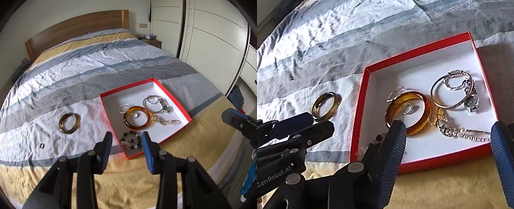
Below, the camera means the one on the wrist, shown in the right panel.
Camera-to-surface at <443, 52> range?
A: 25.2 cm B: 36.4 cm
B
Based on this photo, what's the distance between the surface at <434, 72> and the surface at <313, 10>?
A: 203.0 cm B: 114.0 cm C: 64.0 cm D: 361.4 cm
B
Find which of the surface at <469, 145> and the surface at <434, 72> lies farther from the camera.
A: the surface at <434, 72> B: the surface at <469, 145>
A
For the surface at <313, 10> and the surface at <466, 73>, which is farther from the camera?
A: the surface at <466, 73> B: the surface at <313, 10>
B
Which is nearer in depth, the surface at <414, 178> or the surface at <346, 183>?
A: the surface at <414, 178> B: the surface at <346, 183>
B
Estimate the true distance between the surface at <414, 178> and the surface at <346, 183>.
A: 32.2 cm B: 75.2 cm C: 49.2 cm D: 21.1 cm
D
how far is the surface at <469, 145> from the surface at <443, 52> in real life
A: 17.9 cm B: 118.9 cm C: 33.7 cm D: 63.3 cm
A
